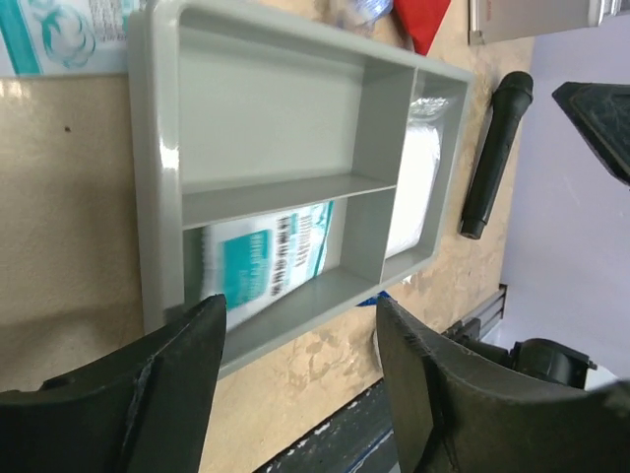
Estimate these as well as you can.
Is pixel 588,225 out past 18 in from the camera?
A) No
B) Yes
B)
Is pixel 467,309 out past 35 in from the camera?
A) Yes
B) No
B)
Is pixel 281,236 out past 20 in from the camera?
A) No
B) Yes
A)
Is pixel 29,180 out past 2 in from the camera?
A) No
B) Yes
B)
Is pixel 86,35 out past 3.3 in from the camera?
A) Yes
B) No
A)
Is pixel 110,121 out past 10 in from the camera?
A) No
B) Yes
A)
